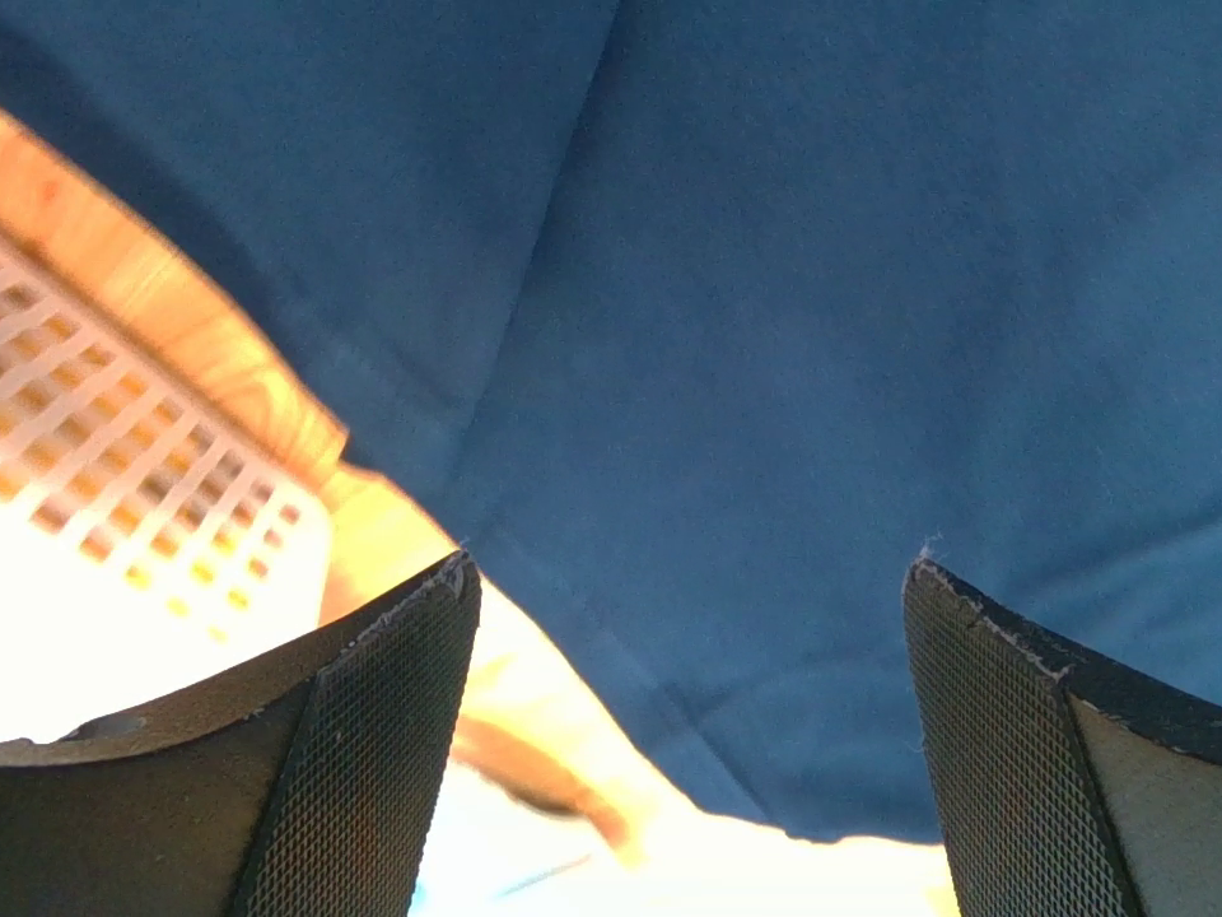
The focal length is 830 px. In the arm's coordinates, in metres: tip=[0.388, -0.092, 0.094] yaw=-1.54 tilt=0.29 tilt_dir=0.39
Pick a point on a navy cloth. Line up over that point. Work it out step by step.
Navy cloth: pixel (779, 291)
Where the gripper would land: (726, 354)
Gap right in the image ~ 0.014 m
Gap up in the image ~ 0.020 m
Image right, in the arm's axes = (cos(yaw), sin(yaw)) = (cos(-1.54), sin(-1.54)) = (0.031, -1.000)
Image up, in the arm's axes = (-sin(yaw), cos(yaw)) = (1.000, 0.031)
Move = gap right * image right + gap up * image up = 0.014 * (0.031, -1.000) + 0.020 * (1.000, 0.031) = (0.020, -0.013) m
Goal = tip + move = (0.388, -0.092) + (0.020, -0.013) = (0.408, -0.105) m
Length of the move = sqrt(0.020**2 + (-0.013)**2) = 0.024 m
Lined up before the move (within 0.02 m)? 0.024 >= 0.02, so no
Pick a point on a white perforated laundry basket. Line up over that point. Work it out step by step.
White perforated laundry basket: pixel (101, 545)
Where the gripper would land: (726, 354)
Gap right in the image ~ -0.137 m
Gap up in the image ~ -0.022 m
Image right, in the arm's axes = (cos(yaw), sin(yaw)) = (cos(-1.54), sin(-1.54)) = (0.031, -1.000)
Image up, in the arm's axes = (-sin(yaw), cos(yaw)) = (1.000, 0.031)
Move = gap right * image right + gap up * image up = -0.137 * (0.031, -1.000) + (-0.022) * (1.000, 0.031) = (-0.026, 0.136) m
Goal = tip + move = (0.388, -0.092) + (-0.026, 0.136) = (0.362, 0.044) m
Length of the move = sqrt((-0.026)**2 + 0.136**2) = 0.138 m
Lined up before the move (within 0.02 m)? 0.138 >= 0.02, so no
